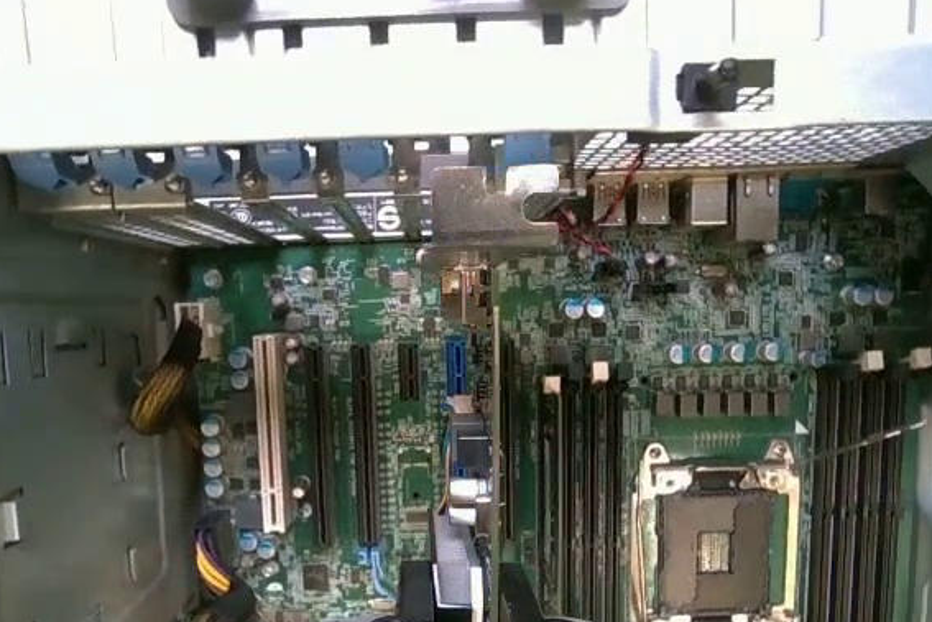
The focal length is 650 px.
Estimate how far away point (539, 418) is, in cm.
28.6
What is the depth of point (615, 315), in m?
0.282
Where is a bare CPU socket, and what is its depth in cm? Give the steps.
Position in the image: (719, 543)
Edges: (716, 496), (716, 614)
Apparent span = 614 - 496 = 118 px
Real span ≈ 5.6 cm
Depth = focal length × real span / apparent span = 650 × 5.6 / 118 = 30.8 cm
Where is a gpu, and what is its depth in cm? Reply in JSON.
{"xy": [466, 491], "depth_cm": 14.5}
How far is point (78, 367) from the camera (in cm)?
20.6
